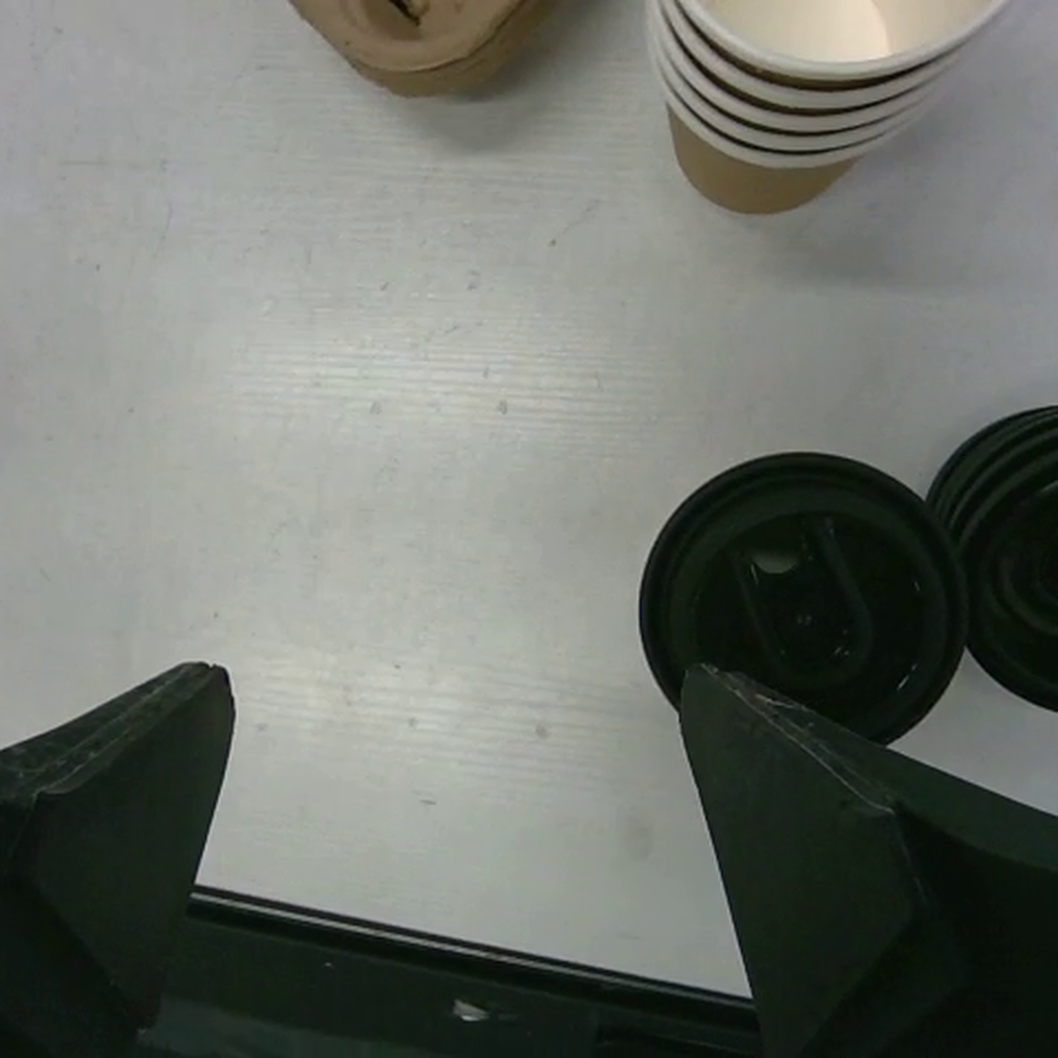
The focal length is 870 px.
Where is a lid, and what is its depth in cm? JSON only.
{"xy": [803, 574], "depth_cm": 23.4}
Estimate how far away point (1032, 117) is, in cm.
31.0
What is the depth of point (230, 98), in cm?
36.8
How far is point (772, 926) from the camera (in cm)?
10.1
